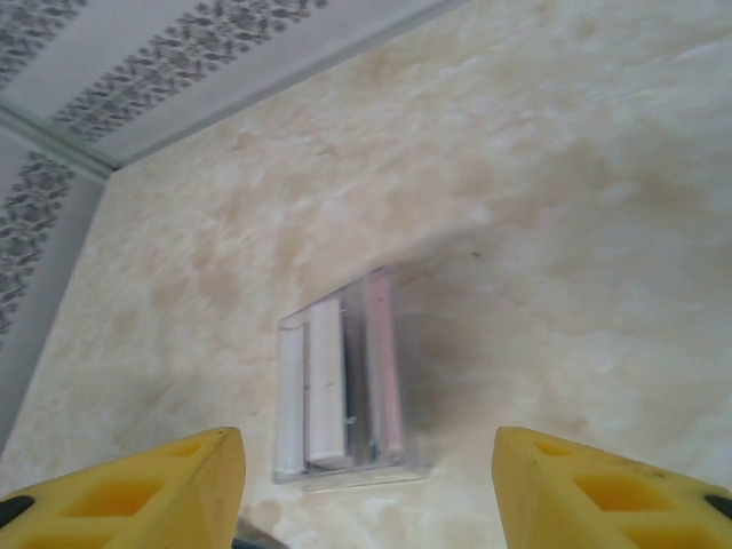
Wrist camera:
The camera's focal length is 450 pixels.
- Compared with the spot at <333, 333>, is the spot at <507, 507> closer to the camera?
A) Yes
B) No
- A
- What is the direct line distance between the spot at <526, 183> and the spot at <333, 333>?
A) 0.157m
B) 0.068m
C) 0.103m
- A
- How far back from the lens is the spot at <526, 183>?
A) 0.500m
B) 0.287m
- B
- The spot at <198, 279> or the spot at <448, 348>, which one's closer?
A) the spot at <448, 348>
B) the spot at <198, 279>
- A
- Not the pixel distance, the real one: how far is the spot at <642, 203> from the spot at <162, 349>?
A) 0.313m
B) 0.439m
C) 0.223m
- B
